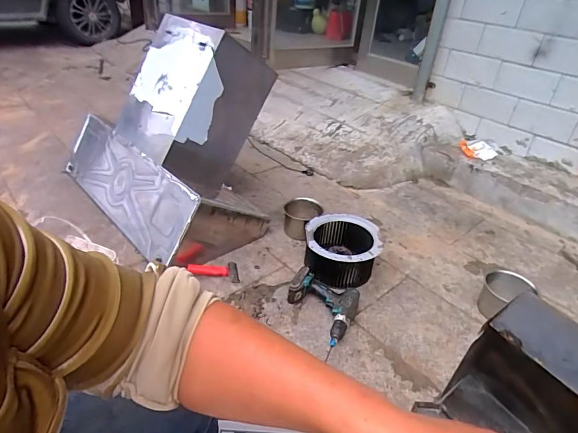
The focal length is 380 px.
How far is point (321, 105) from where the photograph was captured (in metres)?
2.316

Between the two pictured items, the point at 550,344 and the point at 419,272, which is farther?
the point at 419,272

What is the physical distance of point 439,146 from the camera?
6.415 feet

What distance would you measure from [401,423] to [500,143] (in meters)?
2.114

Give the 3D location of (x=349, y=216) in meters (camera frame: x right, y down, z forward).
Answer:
(0.215, 0.001, 1.330)

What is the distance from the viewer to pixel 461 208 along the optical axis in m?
1.725

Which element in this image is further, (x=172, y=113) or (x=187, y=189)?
(x=172, y=113)

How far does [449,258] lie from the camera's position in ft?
4.578

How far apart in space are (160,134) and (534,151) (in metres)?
1.812

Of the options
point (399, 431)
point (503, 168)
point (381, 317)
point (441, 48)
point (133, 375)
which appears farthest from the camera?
point (441, 48)

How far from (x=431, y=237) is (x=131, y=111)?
1290mm

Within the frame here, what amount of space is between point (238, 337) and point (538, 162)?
210.4 centimetres

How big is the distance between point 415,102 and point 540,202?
3.140 feet

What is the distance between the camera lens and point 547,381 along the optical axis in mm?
339

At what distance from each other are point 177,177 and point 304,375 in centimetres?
107.5

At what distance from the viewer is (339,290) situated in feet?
3.920

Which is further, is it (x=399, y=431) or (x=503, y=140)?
(x=503, y=140)

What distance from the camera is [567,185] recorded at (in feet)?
5.733

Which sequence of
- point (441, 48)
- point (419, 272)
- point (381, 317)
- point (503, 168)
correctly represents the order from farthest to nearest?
point (441, 48) → point (503, 168) → point (419, 272) → point (381, 317)

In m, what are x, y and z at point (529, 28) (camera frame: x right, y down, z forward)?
(1.234, -0.967, 1.907)

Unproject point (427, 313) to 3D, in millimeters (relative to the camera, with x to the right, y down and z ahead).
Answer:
(431, 301, 1170)

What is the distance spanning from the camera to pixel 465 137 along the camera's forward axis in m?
2.083

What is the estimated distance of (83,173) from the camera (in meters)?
1.617
